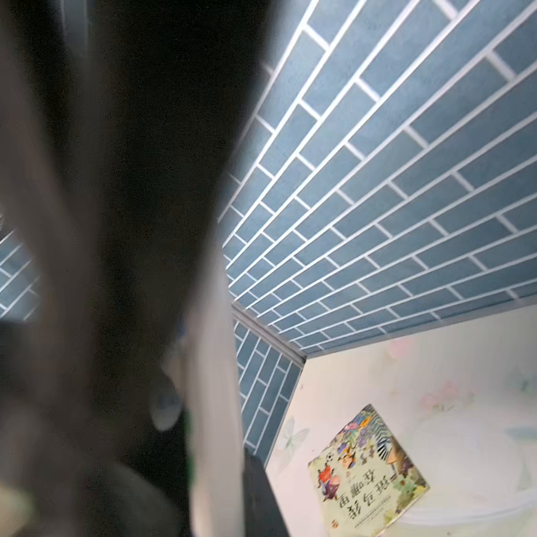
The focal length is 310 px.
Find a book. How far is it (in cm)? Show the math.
Position in the image: (366, 479)
Edges: (323, 517), (400, 445)
Span in the image = sqrt((400 - 323)^2 + (517 - 445)^2) = 105 px
Actual span ≈ 17.7 cm
Depth = focal length * actual span / span in the image = 310 * 17.7 / 105 = 52.3 cm
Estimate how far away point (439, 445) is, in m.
0.44
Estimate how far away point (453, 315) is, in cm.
55.9
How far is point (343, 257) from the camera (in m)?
0.59
